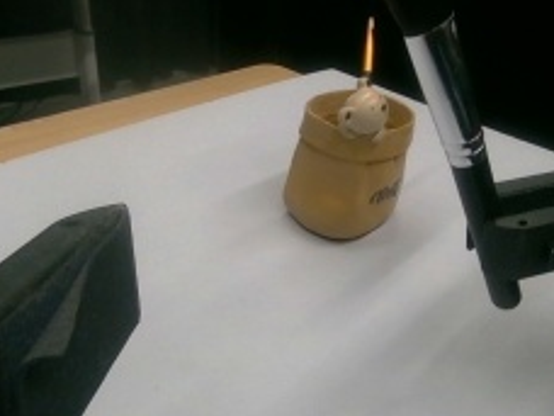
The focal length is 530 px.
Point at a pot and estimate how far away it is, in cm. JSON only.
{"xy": [351, 161], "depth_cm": 32.1}
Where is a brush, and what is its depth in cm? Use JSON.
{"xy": [453, 120], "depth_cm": 15.3}
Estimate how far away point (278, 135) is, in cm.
48.2
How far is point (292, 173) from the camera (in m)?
0.351
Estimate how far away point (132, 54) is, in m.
1.782
